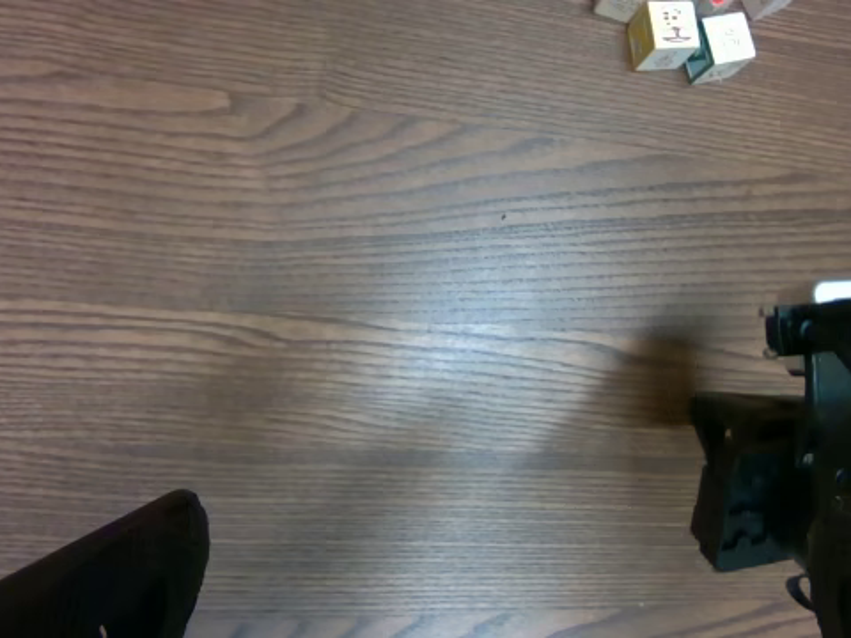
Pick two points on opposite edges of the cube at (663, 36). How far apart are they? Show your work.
True span ≈ 4.1 cm
Edges: (630, 36), (699, 36)
Apparent span = 699 − 630 = 69 px
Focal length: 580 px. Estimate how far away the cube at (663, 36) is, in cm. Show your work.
Depth = focal length × true span / apparent span = 580 × 4.1 / 69 = 34.5 cm
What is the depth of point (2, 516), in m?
0.279
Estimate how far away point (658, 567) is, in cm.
35.0
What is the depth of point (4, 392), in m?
0.283
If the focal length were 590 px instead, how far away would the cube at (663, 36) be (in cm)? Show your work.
Depth = focal length × true span / apparent span = 590 × 4.1 / 69 = 35.1 cm
